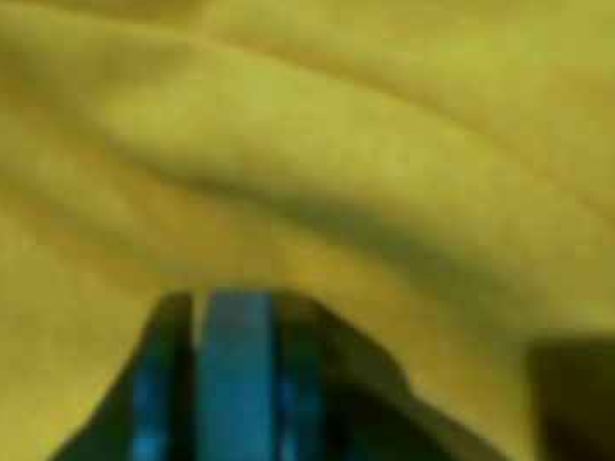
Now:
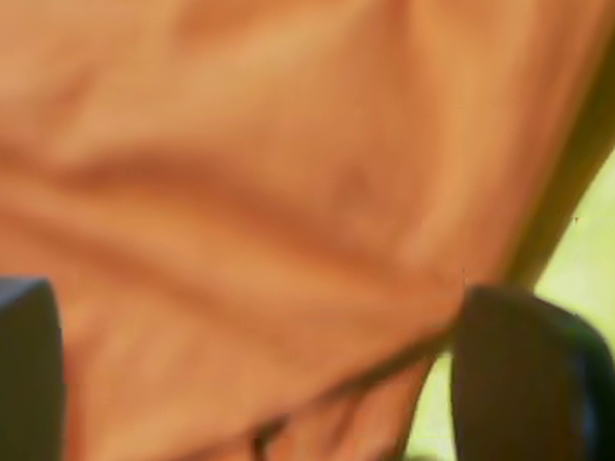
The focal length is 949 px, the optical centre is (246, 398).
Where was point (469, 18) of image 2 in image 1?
out of view
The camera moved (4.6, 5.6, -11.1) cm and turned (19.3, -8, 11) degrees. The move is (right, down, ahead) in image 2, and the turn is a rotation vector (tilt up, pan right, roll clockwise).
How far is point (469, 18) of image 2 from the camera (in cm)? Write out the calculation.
Match in image 1: out of view, so can't triangulate
Estimated depth ≈ 19.7 cm
